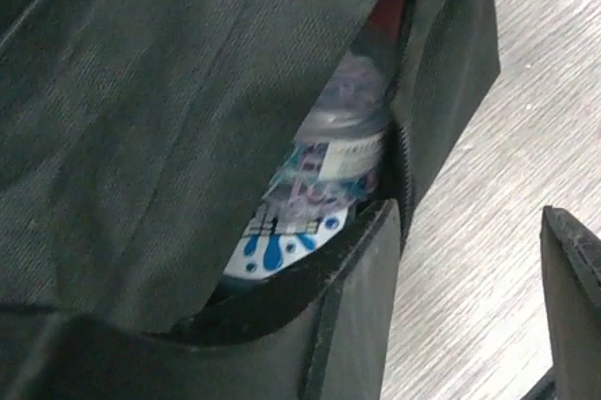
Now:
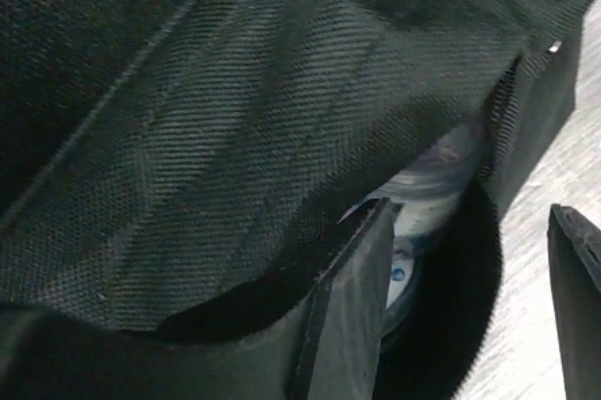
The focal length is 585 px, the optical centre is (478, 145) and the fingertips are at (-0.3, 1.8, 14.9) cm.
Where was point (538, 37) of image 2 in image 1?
out of view
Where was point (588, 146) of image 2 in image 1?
[516, 109]
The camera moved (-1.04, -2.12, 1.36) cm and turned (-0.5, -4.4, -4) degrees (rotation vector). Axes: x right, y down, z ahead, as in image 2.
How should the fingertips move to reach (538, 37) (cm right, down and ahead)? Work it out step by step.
Same point in image 1: out of view, so can't triangulate
Depth by eye: about 14.9 cm
Right of the camera = (x - centre x) * depth / focal length = (538 - 478) * 14.9 / 585 = 1.5 cm
Down from the camera = (y - centre y) * depth / focal length = (37 - 145) * 14.9 / 585 = -2.8 cm
Offset = (right, down, depth) - fingertips = (1.5, -2.8, 14.9) - (-0.3, 1.8, 14.9) = (1.8, -4.6, 0.0) cm
Between the fingers? no
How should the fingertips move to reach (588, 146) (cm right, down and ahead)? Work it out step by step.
Same point in image 1: (516, 109)
Lens distortion: small
With the camera's turn undone = (516, 109) rotated by (0.5, 4.4, 4) degrees = (564, 108)
Parallax in y = 108 - 146 = -38 px
Pixels from centre = 108 - 145 = -37 px
Depth = (focal length * move down - pixels from centre * move ahead) / parallax = (585 * (-2.12) - (-37) * 1.36) / (-38) = (-1240.2 - (-50.32)) / (-38) = -1189.88 / (-38) = 31.3 cm
Right of the camera = (x - centre x) * depth / focal length = (588 - 478) * 31.3 / 585 = 5.9 cm
Down from the camera = (y - centre y) * depth / focal length = (146 - 145) * 31.3 / 585 = 0.1 cm
Offset = (right, down, depth) - fingertips = (5.9, 0.1, 31.3) - (-0.3, 1.8, 14.9) = (6.2, -1.7, 16.4) cm
Between the fingers? no
